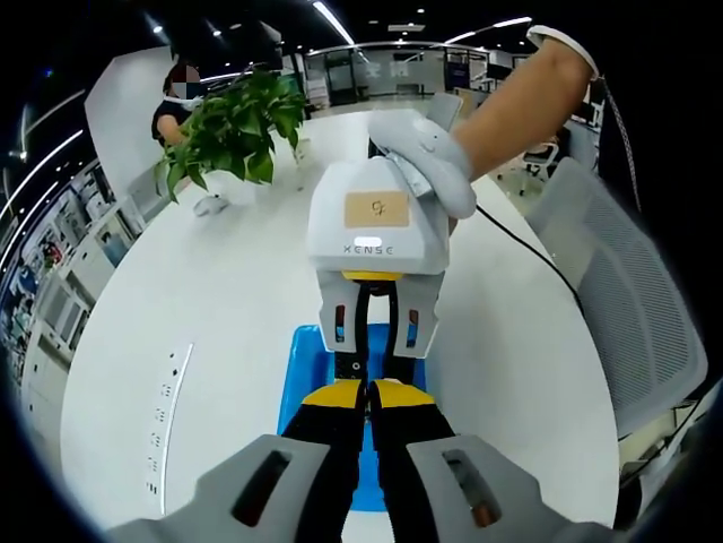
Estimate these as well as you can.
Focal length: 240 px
| range the spot at pixel (174, 327) to the spot at pixel (411, 72) (metres) | 6.882 |
| the spot at pixel (411, 72) or the spot at pixel (525, 307) in front | spot at pixel (525, 307) |
| lens-to-spot at pixel (411, 191) distance (metres) | 0.096 |
| the spot at pixel (392, 152) distance from viewpoint (metres) | 0.099 |
| real distance the spot at pixel (392, 152) to the spot at pixel (277, 175) (metres) | 0.676 |
